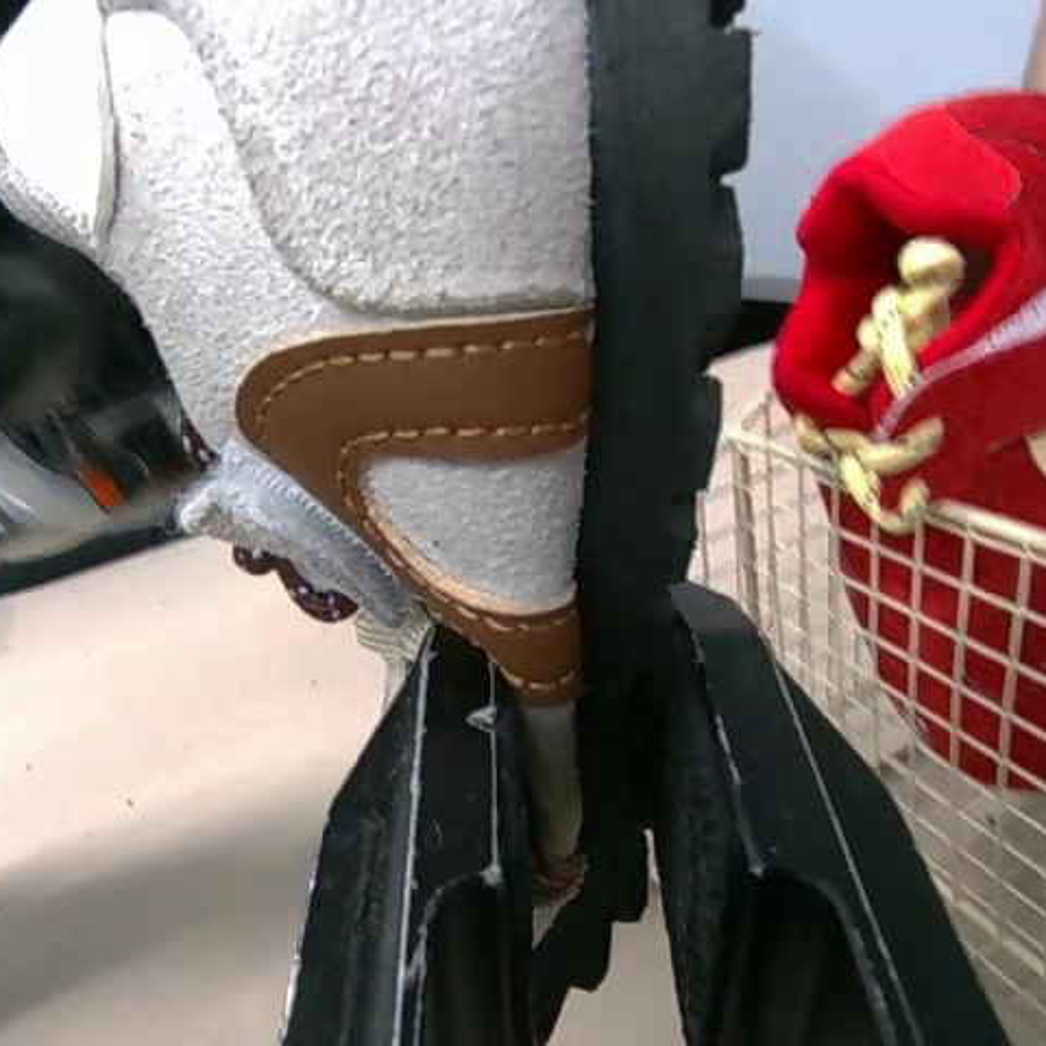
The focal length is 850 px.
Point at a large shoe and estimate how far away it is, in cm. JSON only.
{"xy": [983, 382], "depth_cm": 16.0}
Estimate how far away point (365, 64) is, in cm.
5.6
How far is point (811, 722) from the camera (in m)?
0.07
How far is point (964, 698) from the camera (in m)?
0.19
